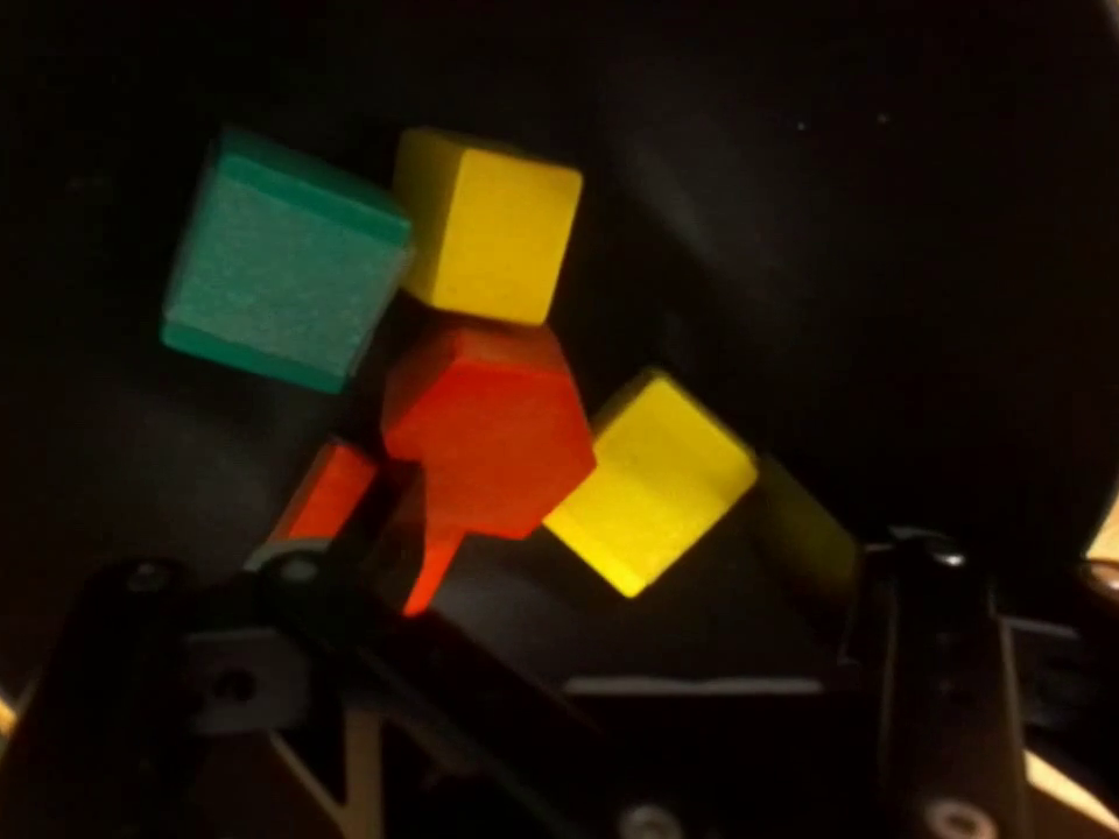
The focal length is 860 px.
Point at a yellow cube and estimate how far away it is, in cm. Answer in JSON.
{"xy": [507, 233], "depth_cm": 14.3}
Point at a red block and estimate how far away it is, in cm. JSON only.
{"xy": [498, 437], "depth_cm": 15.0}
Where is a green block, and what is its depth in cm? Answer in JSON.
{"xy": [282, 279], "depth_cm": 13.4}
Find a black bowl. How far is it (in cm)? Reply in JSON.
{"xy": [881, 269], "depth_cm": 14.7}
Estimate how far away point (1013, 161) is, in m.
0.123
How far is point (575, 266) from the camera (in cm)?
16.9
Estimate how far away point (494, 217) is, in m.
0.140
